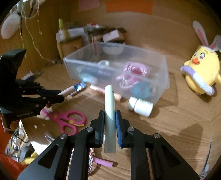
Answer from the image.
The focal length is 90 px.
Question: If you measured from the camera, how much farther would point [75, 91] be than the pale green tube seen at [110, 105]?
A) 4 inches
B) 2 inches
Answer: A) 4 inches

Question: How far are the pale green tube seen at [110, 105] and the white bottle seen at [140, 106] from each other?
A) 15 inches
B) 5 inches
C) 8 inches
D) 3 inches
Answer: D) 3 inches

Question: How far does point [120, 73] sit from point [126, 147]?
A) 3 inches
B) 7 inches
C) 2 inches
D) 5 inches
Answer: D) 5 inches

